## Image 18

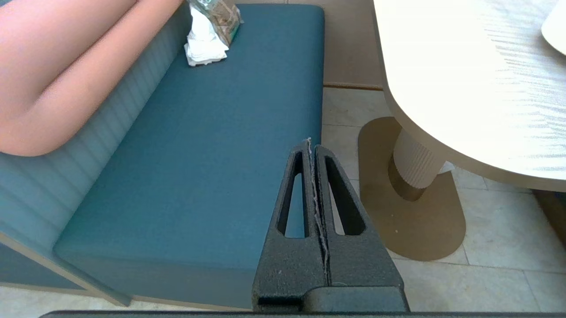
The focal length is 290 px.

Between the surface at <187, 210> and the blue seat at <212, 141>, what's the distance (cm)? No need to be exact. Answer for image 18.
About 21 centimetres
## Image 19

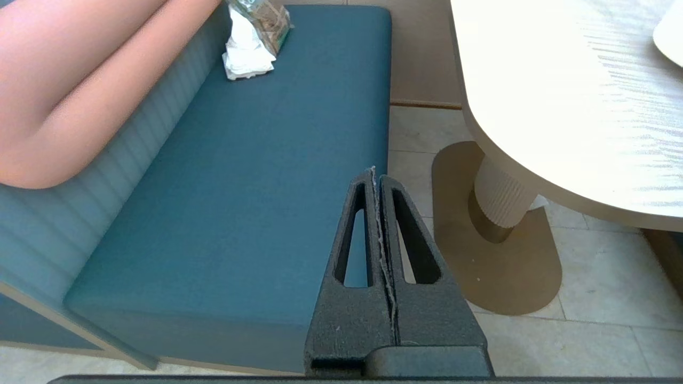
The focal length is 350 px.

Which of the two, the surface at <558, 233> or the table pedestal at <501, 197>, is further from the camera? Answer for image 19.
The surface at <558, 233>
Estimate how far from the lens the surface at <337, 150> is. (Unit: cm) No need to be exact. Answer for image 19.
About 80 centimetres
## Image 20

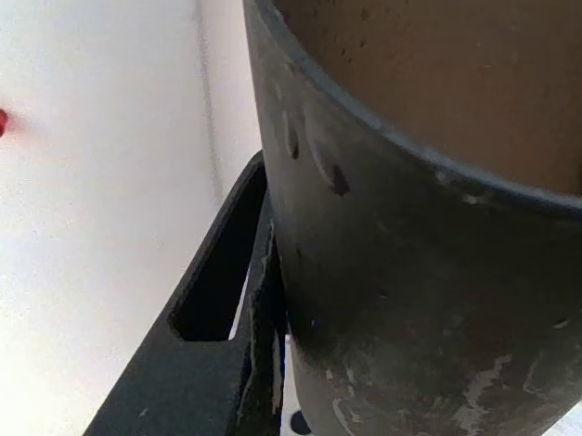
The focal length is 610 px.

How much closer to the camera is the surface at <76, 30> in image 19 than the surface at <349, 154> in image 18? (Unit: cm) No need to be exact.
75 centimetres
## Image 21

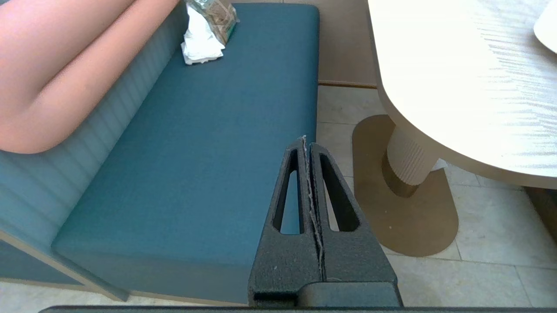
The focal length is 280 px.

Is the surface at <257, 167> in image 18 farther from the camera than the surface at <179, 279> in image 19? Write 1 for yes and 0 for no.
1
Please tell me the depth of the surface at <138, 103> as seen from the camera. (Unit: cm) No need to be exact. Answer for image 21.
About 86 centimetres
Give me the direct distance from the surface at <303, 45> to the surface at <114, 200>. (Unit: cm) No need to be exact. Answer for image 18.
About 82 centimetres
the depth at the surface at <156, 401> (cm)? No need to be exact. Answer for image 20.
About 10 centimetres
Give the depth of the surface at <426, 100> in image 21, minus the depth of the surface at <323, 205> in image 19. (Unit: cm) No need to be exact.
-31 centimetres
